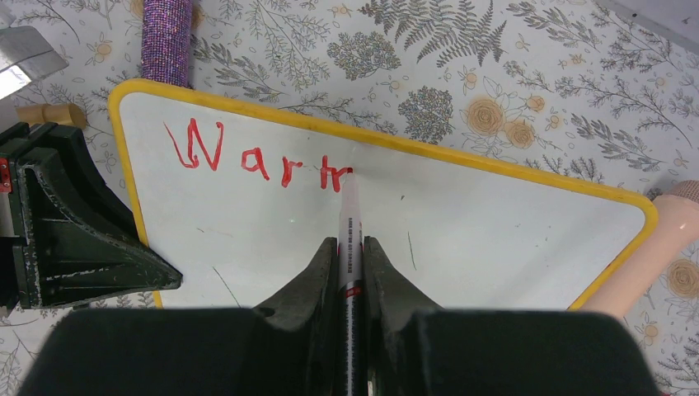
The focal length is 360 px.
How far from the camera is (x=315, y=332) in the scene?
6.6 centimetres

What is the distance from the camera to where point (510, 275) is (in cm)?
21.8

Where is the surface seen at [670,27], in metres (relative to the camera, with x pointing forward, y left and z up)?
(0.389, -0.350, 0.192)

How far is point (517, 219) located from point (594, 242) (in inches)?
1.87

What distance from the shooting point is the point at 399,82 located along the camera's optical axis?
363 millimetres

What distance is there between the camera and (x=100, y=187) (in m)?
0.239

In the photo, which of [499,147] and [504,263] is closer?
[504,263]

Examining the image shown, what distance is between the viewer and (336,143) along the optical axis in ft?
0.589

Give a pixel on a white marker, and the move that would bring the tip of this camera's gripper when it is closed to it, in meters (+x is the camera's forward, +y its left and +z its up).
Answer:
(349, 216), offset (-0.003, 0.000, 0.012)

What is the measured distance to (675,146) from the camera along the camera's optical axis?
1.228 feet

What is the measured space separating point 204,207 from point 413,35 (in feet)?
0.920

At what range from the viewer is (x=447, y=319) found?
0.115 ft

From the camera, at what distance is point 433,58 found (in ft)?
1.208

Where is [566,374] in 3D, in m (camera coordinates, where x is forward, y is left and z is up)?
(0.030, -0.018, -0.015)

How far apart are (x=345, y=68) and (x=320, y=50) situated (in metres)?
0.032

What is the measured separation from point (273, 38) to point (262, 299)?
0.258 meters

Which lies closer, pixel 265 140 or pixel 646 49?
pixel 265 140

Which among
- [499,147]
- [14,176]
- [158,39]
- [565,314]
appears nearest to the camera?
[565,314]
